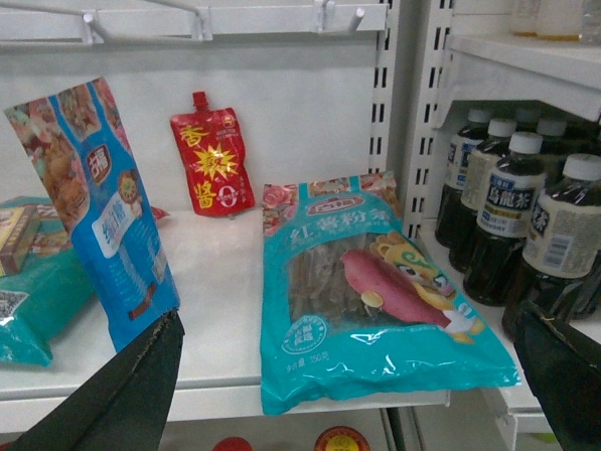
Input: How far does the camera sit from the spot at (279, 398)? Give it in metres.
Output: Around 0.311 m.
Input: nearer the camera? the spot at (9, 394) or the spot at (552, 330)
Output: That would be the spot at (552, 330).
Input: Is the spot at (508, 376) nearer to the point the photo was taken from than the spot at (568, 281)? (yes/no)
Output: yes
